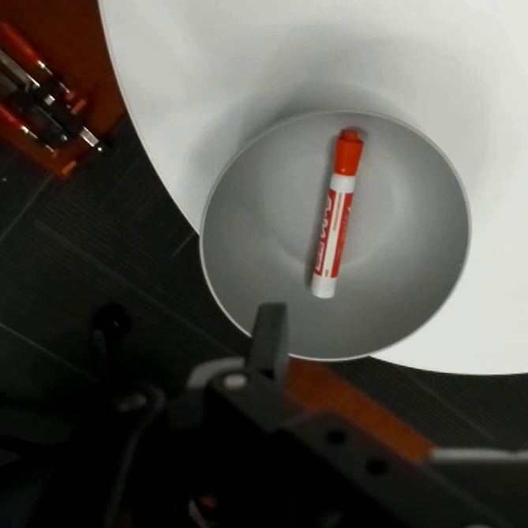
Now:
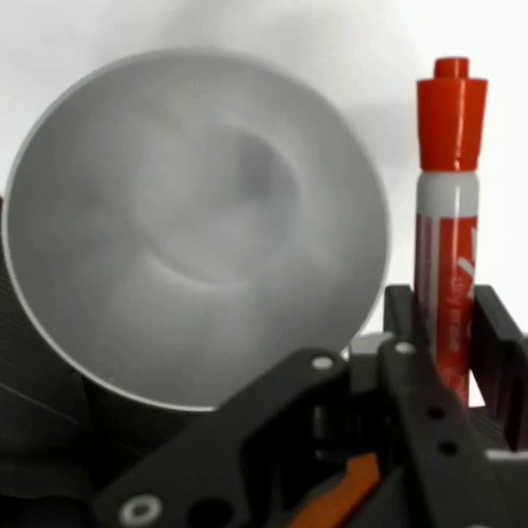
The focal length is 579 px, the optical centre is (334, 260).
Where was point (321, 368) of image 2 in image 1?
on the gripper
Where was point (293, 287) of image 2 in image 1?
[380, 270]
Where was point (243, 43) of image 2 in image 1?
[368, 86]
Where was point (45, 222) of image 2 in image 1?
[224, 212]
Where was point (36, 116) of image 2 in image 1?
[207, 128]
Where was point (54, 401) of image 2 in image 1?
[71, 355]
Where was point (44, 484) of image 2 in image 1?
[53, 431]
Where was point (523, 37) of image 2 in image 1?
out of view
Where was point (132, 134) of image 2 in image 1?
[283, 149]
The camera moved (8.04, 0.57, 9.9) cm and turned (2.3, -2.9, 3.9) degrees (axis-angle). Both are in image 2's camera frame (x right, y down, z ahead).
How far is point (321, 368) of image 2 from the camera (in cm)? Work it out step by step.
In image 1: it moves with the camera, so can't triangulate
Estimated depth ≈ 11.8 cm
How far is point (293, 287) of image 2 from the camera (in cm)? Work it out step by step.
In image 1: (380, 270)
Lens distortion: small
With the camera's turn undone = (380, 270) rotated by (-2.3, 2.9, -3.9) degrees = (411, 289)
Shift in x = 411 - 293 = 118 px
Pixels from centre = 411 - 334 = 77 px
Depth = (focal length * move right - pixels from centre * move ahead) / shift = (579 * 8.04 - 77 * 9.9) / 118 = (4655.16 - 762.3) / 118 = 3892.86 / 118 = 33.0 cm
